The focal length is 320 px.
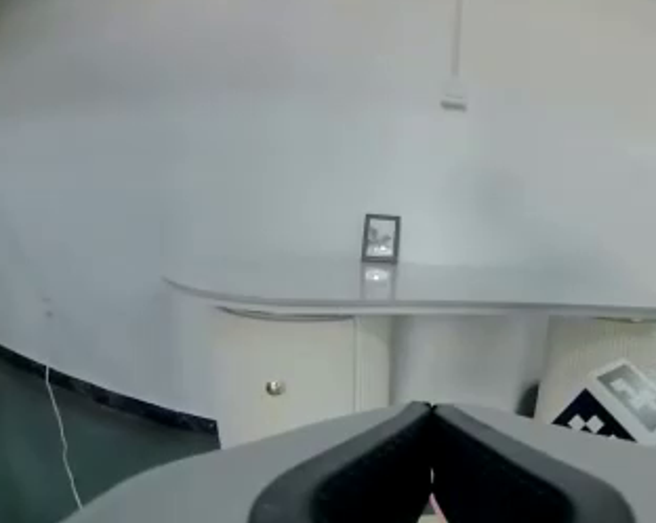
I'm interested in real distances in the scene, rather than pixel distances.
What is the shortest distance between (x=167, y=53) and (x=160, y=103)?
8.80 inches

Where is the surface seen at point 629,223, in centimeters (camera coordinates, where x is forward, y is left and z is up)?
(80.5, -107.9, 13.8)

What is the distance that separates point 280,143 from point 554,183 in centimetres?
95.6

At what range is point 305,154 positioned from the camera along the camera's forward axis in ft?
3.477

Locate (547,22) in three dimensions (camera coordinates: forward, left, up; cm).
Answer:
(82.2, -76.6, 93.9)

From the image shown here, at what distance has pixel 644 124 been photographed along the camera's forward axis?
2.476 ft

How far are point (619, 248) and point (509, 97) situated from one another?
0.697 m

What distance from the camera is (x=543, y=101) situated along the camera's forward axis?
857mm

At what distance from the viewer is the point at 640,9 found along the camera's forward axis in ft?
2.279

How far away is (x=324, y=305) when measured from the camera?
467mm

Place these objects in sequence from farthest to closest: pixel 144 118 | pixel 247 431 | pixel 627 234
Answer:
1. pixel 144 118
2. pixel 627 234
3. pixel 247 431

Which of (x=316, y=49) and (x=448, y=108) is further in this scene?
(x=316, y=49)

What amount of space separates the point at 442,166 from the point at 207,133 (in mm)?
850

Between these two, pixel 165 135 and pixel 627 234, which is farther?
pixel 165 135

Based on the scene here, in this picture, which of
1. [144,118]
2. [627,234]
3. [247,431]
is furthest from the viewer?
[144,118]

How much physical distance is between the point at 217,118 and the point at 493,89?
98.7cm

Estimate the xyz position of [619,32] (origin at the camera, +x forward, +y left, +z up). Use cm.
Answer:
(74.2, -110.4, 97.1)

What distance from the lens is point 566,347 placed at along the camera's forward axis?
0.546 meters

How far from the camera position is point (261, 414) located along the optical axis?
0.557 m

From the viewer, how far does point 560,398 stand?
0.558 meters

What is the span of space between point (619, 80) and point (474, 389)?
4.385 feet

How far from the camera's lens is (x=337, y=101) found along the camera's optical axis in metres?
1.025

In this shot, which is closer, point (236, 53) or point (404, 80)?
point (404, 80)
